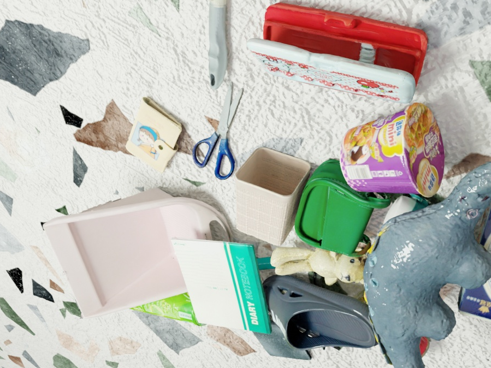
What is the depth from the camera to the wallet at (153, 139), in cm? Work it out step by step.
Edges: (166, 111), (137, 157)
Real span parallel to the image plane ≈ 9.0 cm
Span in the image = sqrt((166 - 137)^2 + (157 - 111)^2) = 54 px
Focal length ≈ 500 px
Distance = focal length * real span / span in the image = 500 * 9.0 / 54 = 83.3 cm
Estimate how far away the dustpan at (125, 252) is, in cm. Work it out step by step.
Edges: (64, 273), (228, 224)
Real span parallel to the image plane ≈ 29.4 cm
Span in the image = sqrt((228 - 64)^2 + (273 - 224)^2) = 171 px
Distance = focal length * real span / span in the image = 500 * 29.4 / 171 = 86.0 cm
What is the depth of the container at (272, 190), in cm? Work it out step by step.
Edges: (279, 151), (252, 236)
Real span parallel to the image plane ≈ 13.3 cm
Span in the image = sqrt((279 - 252)^2 + (236 - 151)^2) = 89 px
Distance = focal length * real span / span in the image = 500 * 13.3 / 89 = 74.7 cm
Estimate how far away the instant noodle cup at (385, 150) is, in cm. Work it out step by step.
Edges: (340, 150), (443, 150)
Real span parallel to the image plane ≈ 12.8 cm
Span in the image = 443 - 340 = 103 px
Distance = focal length * real span / span in the image = 500 * 12.8 / 103 = 62.1 cm
